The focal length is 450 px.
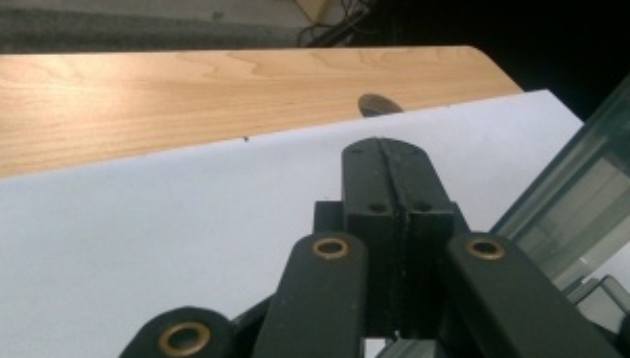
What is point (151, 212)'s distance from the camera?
203 mm

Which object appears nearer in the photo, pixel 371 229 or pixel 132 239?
pixel 371 229

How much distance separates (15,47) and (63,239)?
48.86 inches

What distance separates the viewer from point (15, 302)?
160 mm

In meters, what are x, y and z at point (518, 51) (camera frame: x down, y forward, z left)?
(-0.288, 0.999, -0.459)

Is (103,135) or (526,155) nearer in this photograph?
(103,135)

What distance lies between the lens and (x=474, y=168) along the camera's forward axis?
1.085 ft

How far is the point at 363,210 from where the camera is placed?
0.276 ft

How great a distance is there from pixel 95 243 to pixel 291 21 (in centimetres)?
170.6

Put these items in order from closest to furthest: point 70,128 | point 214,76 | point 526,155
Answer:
point 70,128 < point 214,76 < point 526,155

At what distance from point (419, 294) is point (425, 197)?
0.060ft

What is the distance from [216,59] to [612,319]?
29.3 centimetres

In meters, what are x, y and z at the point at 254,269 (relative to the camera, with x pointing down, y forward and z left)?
(0.040, 0.205, 0.027)

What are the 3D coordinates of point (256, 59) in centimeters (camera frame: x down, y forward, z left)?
(-9.1, 34.6, 4.4)

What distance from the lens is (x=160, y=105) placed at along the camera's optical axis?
276mm

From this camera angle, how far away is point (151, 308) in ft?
0.579

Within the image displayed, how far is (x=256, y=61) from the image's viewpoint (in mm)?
344

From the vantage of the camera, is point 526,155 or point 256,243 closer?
point 256,243

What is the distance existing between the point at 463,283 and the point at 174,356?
0.041 meters

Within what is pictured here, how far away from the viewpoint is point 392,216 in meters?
0.083

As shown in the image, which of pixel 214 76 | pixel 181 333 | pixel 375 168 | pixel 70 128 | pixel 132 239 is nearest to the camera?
pixel 181 333

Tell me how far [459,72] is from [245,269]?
0.363 m

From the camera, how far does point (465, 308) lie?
0.217 feet
